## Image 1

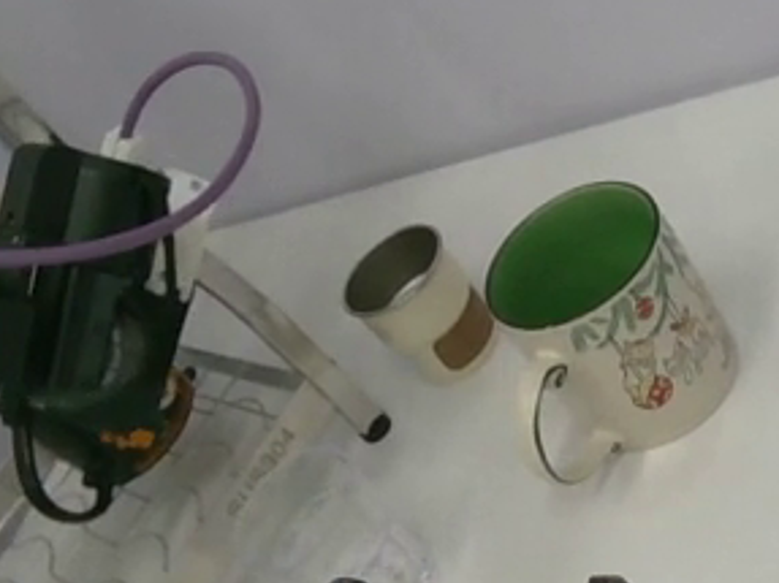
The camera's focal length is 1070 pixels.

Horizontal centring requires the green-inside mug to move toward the left.
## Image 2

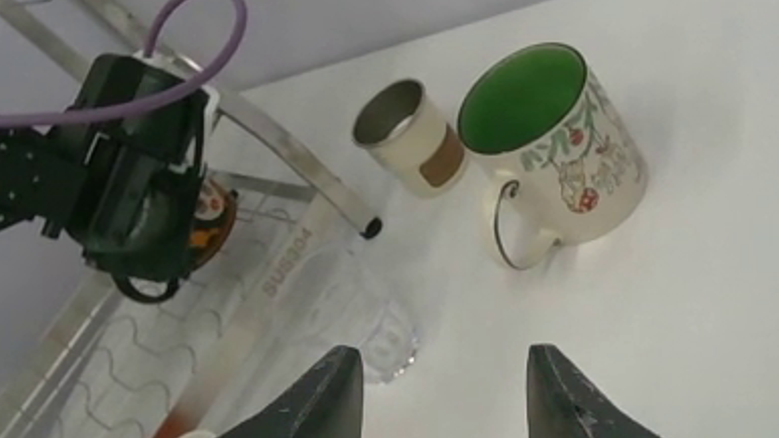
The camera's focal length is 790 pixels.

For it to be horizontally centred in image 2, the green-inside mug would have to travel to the left.
